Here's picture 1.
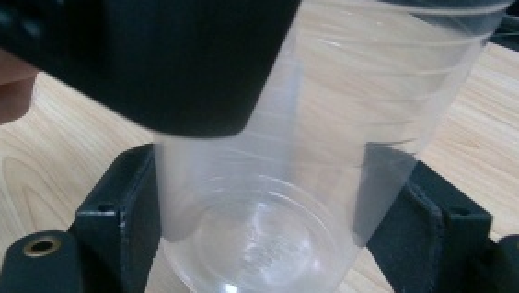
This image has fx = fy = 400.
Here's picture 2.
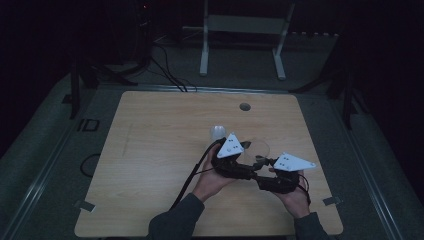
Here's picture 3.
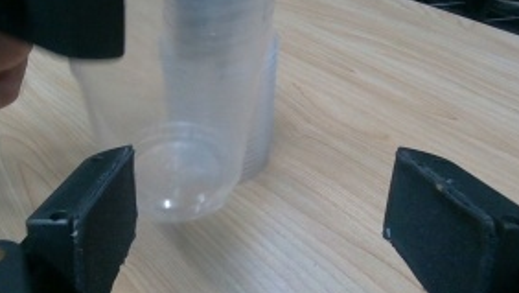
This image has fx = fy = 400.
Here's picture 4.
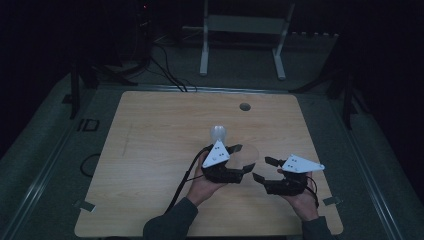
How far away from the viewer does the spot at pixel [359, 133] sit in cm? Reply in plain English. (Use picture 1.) Close to 8.2 centimeters.
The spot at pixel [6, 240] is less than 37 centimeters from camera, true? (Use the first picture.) yes
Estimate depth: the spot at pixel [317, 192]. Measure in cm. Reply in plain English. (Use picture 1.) Estimated at 7.7 centimeters.
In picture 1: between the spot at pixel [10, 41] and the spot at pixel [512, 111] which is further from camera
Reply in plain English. That's the spot at pixel [512, 111].
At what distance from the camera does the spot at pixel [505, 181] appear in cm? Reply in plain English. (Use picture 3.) 29.2 centimeters or so.
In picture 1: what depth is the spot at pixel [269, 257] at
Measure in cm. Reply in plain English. I'd say 9.7 centimeters.
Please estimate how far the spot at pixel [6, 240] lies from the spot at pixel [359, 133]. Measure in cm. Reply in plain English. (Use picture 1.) Around 24.0 centimeters.
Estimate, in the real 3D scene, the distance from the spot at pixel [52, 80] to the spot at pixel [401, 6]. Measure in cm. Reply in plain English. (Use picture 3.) I get 40.5 centimeters.
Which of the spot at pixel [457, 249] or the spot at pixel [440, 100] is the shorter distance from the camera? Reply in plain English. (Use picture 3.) The spot at pixel [457, 249] is closest.
